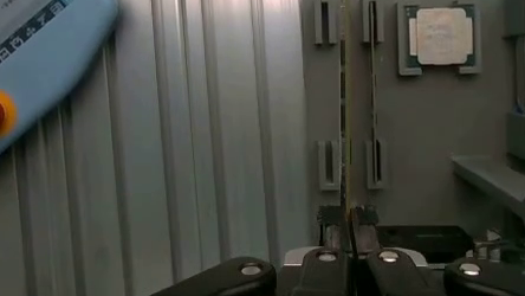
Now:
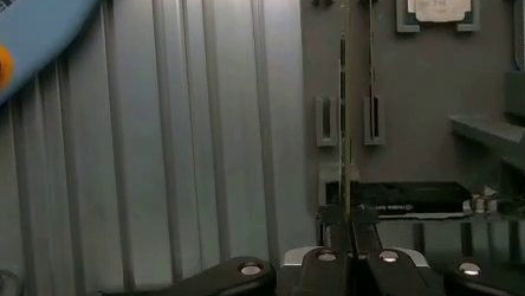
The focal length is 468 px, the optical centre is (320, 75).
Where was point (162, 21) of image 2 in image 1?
[164, 63]
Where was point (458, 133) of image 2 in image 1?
[460, 176]
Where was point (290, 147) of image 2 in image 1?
[293, 188]
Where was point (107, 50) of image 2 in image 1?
[109, 92]
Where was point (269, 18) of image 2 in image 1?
[271, 59]
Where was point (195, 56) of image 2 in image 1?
[198, 98]
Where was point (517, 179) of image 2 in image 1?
[519, 221]
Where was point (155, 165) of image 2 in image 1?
[158, 206]
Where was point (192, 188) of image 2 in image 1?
[195, 230]
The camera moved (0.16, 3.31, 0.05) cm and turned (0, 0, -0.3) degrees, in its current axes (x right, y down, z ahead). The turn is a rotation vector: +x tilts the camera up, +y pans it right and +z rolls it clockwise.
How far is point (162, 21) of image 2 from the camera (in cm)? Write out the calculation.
Match in image 1: (164, 63)
Lens distortion: small
Corrected for the turn = (164, 63) rotated by (0, 0, 0.3) degrees = (164, 62)
Shift in y = 62 − 21 = 41 px
Pixels from centre = 62 − 75 = -13 px
Depth = (focal length × move down − pixels from centre × move ahead) / shift = (468 × 3.31 − (-13) × 0.05) / 41 = (1549.08 − (-0.65)) / 41 = 1549.73 / 41 = 37.8 cm
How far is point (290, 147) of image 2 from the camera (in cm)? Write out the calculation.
Match in image 1: (293, 188)
Lens distortion: small
Corrected for the turn = (293, 188) rotated by (0, 0, 0.3) degrees = (292, 188)
Shift in y = 188 − 147 = 41 px
Pixels from centre = 188 − 75 = 113 px
Depth = (focal length × move down − pixels from centre × move ahead) / shift = (468 × 3.31 − 113 × 0.05) / 41 = (1549.08 − 5.65) / 41 = 1543.43 / 41 = 37.6 cm
